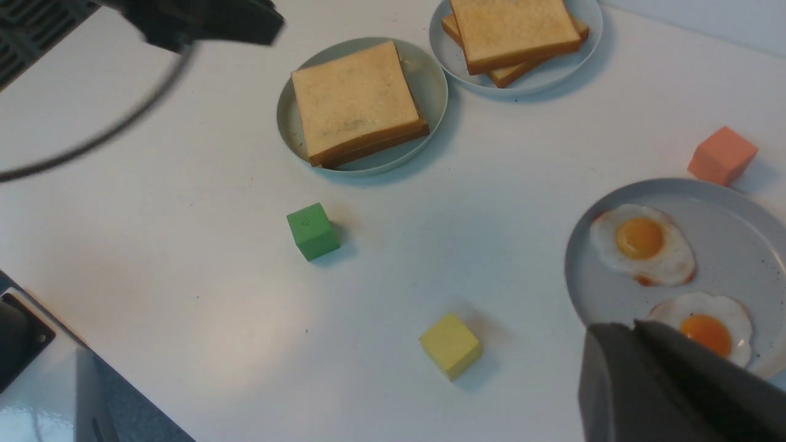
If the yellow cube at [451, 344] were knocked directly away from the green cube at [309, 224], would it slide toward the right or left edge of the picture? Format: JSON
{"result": "right"}
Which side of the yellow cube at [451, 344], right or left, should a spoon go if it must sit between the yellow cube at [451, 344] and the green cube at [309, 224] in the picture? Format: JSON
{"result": "left"}
